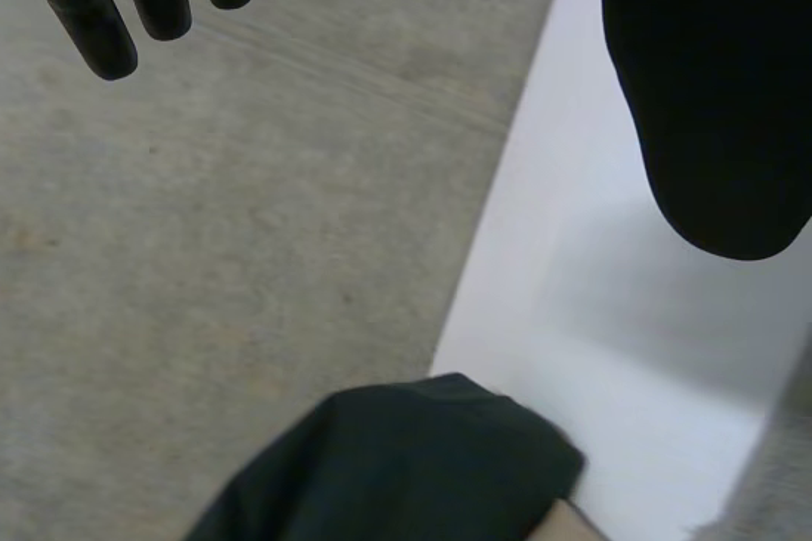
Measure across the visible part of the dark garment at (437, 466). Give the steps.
Actual size ≈ 17.1 cm
Endpoints: (249, 466), (582, 466)
Size in pixels = 582 - 249 = 333 px
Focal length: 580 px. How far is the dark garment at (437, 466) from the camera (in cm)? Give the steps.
Distance from the camera = focal length · actual size / size in pixels = 580 · 17.1 / 333 = 29.8 cm
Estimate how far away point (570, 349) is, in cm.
33.6
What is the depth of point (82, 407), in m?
0.530
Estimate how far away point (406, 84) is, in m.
0.565
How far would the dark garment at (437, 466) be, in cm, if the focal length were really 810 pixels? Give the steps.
Distance from the camera = focal length · actual size / size in pixels = 810 · 17.1 / 333 = 41.6 cm
